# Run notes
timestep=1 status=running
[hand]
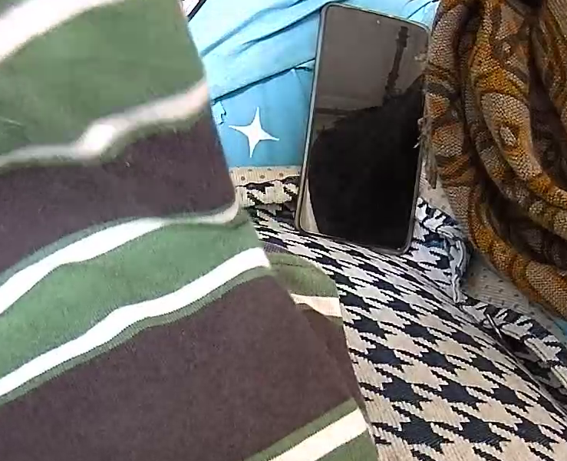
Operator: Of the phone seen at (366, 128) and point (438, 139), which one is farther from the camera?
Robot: The phone seen at (366, 128)
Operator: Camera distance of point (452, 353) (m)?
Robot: 0.237 m
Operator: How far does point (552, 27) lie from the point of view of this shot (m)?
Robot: 0.176 m
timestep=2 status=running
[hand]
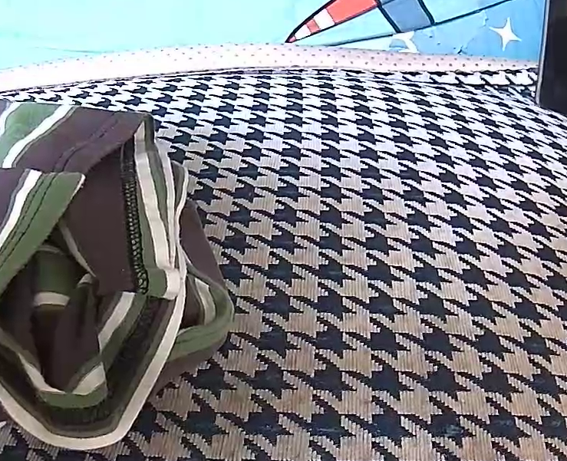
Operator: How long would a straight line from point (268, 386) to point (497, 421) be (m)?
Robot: 0.097 m
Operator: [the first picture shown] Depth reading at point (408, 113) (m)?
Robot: 0.372 m
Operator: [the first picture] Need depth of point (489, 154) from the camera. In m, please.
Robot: 0.194 m
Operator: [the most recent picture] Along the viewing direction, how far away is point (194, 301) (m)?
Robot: 0.228 m
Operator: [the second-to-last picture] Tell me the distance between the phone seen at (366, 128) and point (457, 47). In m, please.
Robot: 0.171 m
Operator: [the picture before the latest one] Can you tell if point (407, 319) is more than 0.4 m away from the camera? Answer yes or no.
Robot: No
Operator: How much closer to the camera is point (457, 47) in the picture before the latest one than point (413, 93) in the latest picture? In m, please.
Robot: 0.255 m
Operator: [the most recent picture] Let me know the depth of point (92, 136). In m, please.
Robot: 0.254 m
